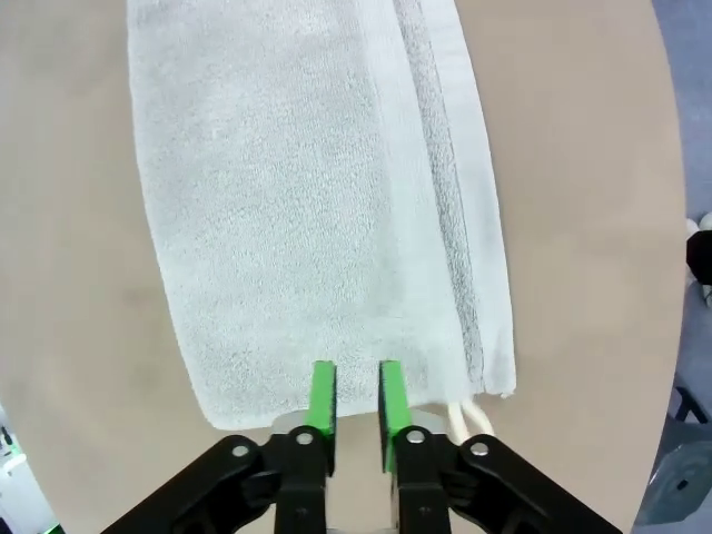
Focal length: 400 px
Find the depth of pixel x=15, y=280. 25.3 centimeters
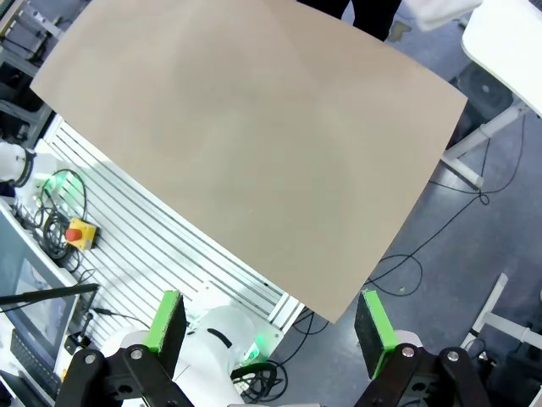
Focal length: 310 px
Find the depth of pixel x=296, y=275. 60.2 centimeters
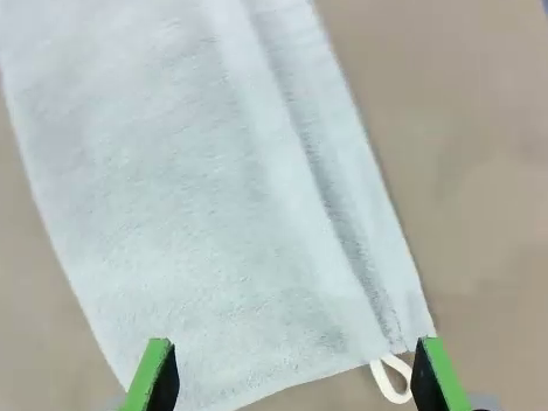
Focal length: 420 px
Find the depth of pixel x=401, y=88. 19.5 centimeters
